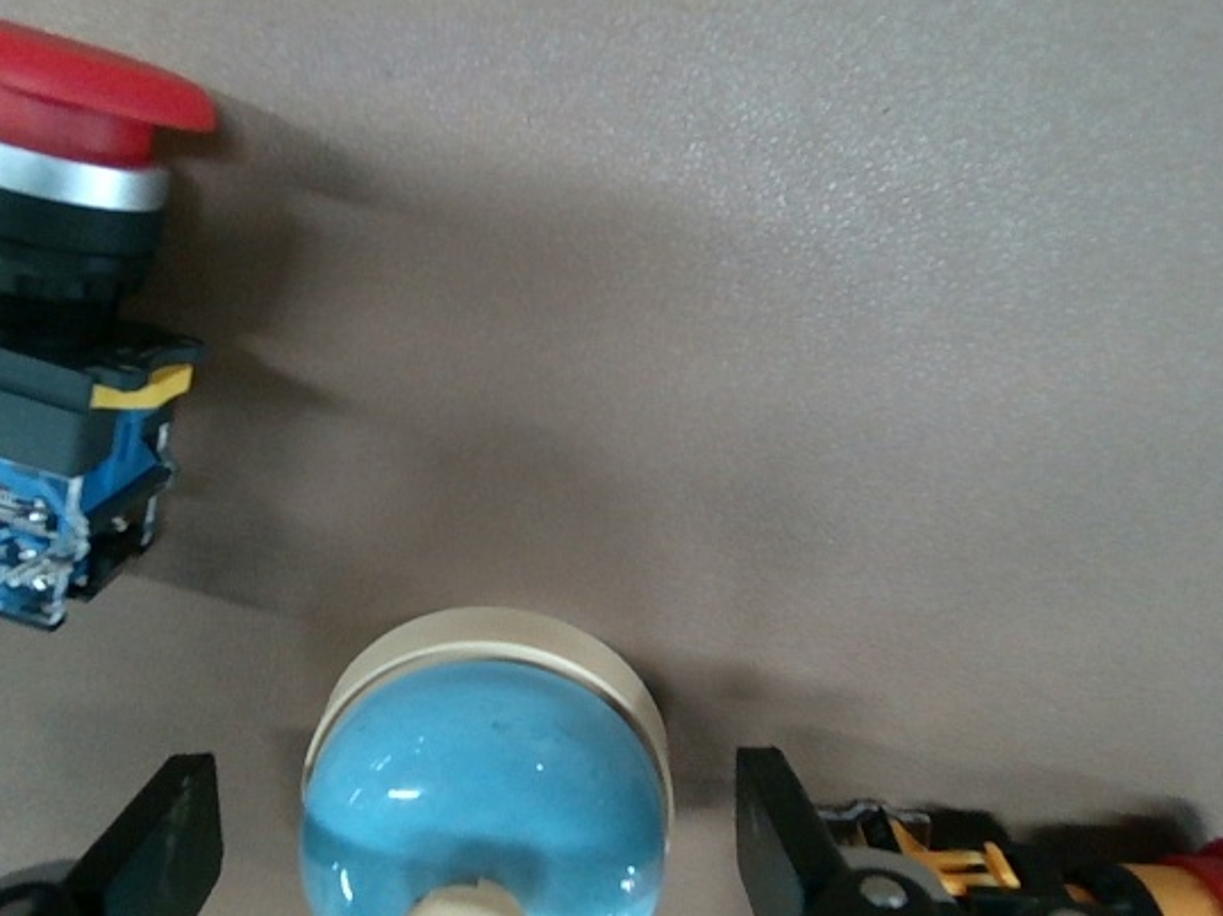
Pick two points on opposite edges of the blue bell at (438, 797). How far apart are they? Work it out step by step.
Physical size ~ 5.8 cm
Endpoints: (301, 797), (671, 797)
Size in the image = 671 - 301 = 370 px
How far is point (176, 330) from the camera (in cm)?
14.0
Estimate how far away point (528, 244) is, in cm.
13.5
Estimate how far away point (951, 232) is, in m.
0.133
